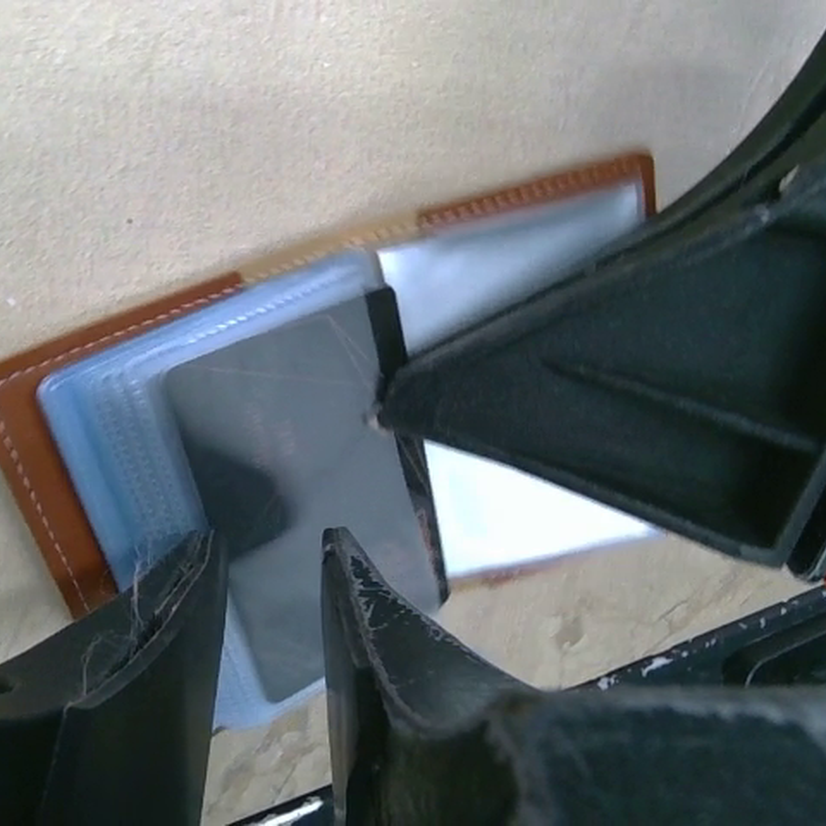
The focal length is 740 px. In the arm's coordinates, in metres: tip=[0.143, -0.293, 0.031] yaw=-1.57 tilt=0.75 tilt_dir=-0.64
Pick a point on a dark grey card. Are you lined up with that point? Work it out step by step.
Dark grey card: pixel (302, 465)
Spot straight below the gripper: (242, 522)
Gap right in the image ≈ 0.014 m
Gap up in the image ≈ 0.011 m
Image right, in the arm's axes = (cos(yaw), sin(yaw)) = (cos(-1.57), sin(-1.57)) = (0.001, -1.000)
Image up, in the arm's axes = (-sin(yaw), cos(yaw)) = (1.000, 0.001)
Move = gap right * image right + gap up * image up = 0.014 * (0.001, -1.000) + 0.011 * (1.000, 0.001) = (0.011, -0.014) m
New position = tip + move = (0.143, -0.293) + (0.011, -0.014) = (0.154, -0.307) m
Distance to move = sqrt(0.011^2 + (-0.014)^2) = 0.018 m
Lined up (within 0.02 m)? 0.018 < 0.02, so yes
